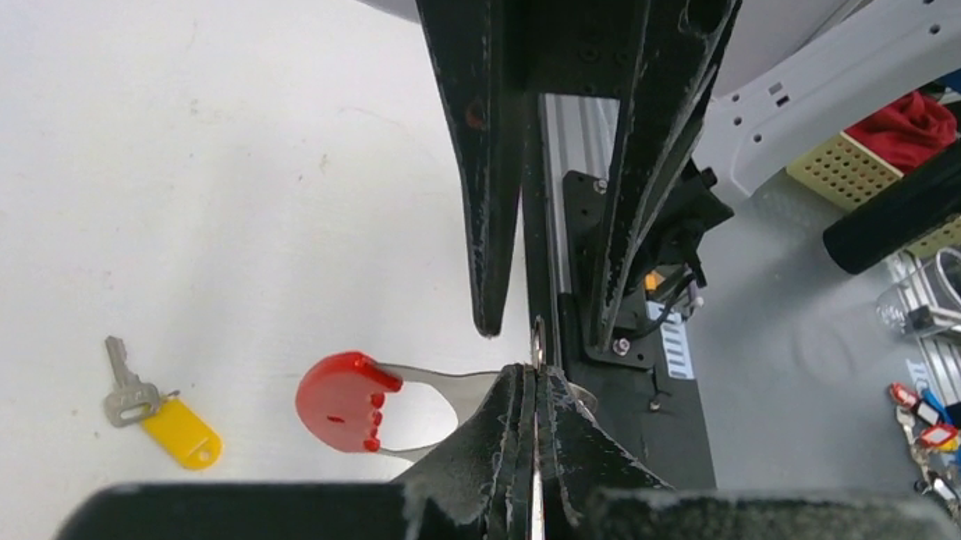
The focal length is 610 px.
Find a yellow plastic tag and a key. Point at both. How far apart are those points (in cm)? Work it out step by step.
Yellow plastic tag: pixel (176, 427), depth ≈ 33.1 cm
Key: pixel (134, 400), depth ≈ 32.9 cm
Difference in the image plane ≈ 2.7 cm
Depth difference = 33.1 - 32.9 = 0.2 cm
Straight-line distance = √(difference in the image plane² + depth difference²) = √(2.7² + 0.2²) = 2.7 cm
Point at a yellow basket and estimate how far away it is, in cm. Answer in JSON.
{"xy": [840, 170], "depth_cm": 75.3}
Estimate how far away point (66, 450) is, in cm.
30.6
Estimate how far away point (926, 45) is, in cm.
34.7
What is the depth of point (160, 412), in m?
0.332
